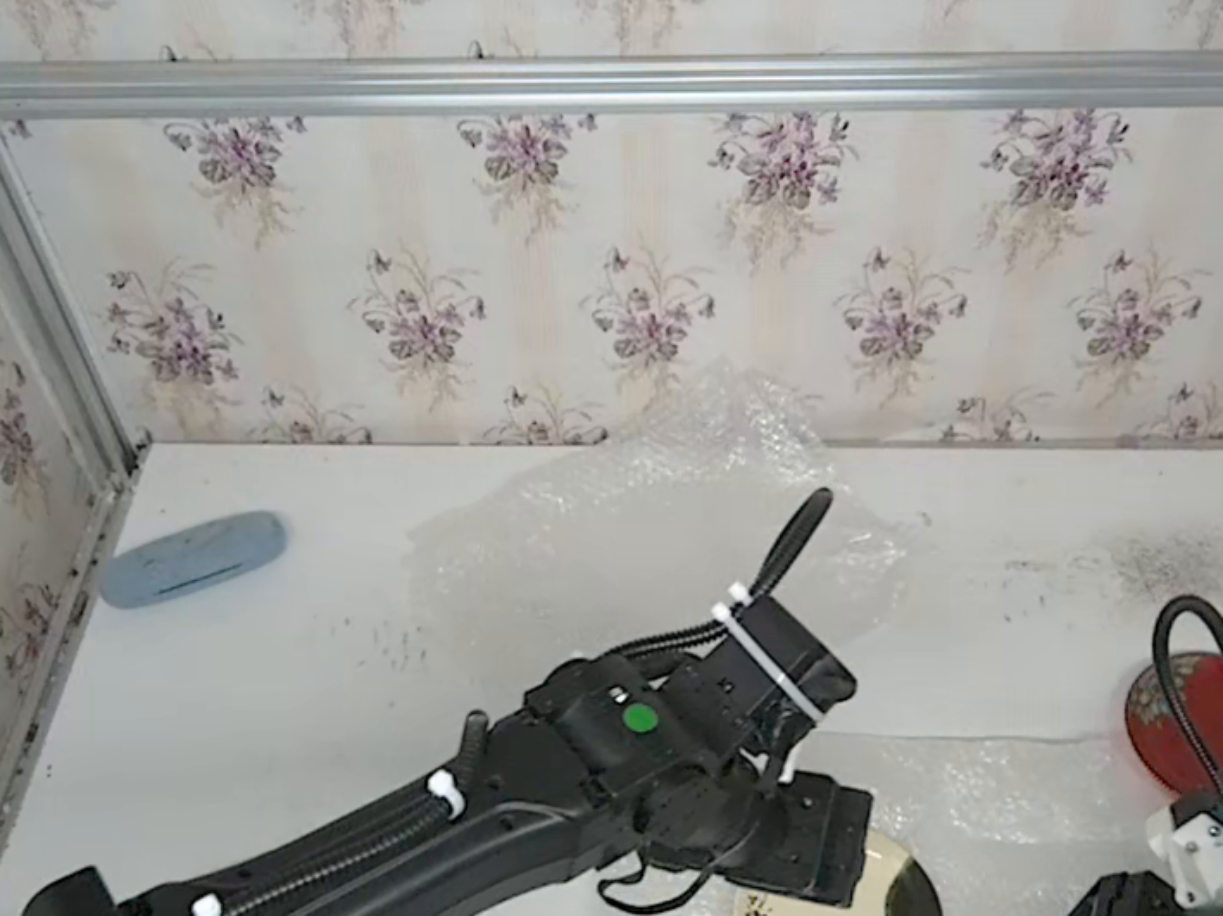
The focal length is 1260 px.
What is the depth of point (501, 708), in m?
1.027
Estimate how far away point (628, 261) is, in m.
1.116
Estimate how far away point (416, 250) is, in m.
1.103
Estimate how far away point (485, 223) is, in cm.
108.1
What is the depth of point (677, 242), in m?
1.113
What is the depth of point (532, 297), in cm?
113.5
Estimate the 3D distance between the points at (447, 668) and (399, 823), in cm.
57.7
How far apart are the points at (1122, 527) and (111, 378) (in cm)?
95.0
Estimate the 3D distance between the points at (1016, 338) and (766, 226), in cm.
27.0
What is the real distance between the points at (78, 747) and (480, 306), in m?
0.510
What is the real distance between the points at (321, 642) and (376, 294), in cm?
31.8
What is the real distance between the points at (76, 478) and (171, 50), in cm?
44.0
